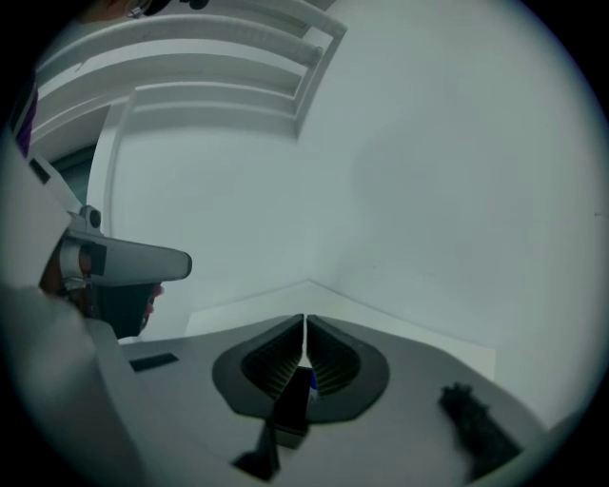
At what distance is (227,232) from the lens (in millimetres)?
592

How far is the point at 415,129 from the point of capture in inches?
10.24

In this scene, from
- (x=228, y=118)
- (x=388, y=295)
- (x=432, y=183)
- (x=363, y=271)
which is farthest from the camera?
(x=228, y=118)

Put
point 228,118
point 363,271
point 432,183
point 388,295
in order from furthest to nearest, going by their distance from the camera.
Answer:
point 228,118, point 363,271, point 388,295, point 432,183

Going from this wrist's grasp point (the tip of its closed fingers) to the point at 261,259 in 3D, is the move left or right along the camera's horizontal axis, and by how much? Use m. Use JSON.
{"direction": "left", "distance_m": 0.210}

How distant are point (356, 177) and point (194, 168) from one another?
0.67 m

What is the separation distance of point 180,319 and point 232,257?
1.266ft

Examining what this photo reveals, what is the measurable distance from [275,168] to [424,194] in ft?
2.19

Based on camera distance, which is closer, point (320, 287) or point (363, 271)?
point (363, 271)

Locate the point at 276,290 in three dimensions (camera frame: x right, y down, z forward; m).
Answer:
(-0.148, 0.239, 0.699)

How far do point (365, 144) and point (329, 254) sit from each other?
1.493 ft

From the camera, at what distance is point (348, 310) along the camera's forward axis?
0.47 m

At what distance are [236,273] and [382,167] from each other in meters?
0.70

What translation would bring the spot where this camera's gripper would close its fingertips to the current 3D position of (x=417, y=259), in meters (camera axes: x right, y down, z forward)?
(0.303, -0.011, 0.218)

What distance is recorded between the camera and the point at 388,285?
1.329 feet

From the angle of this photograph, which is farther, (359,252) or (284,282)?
(284,282)

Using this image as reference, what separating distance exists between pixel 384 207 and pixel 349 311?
36.0 cm

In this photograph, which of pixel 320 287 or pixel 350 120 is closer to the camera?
pixel 350 120

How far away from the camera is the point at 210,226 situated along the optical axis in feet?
1.81

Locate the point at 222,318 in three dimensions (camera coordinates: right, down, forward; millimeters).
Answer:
(-319, 287, 468)

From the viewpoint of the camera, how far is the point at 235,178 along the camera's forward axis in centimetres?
59.5

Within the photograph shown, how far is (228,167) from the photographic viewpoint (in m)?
0.57

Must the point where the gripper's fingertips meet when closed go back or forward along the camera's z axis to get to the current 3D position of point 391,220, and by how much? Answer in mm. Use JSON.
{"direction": "forward", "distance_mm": 271}

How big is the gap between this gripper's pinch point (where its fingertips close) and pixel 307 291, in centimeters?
58.0

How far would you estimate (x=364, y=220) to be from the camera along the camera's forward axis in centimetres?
45.8

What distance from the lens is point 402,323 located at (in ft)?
1.14

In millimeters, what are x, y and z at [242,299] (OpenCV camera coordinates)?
(-303, 267, 628)
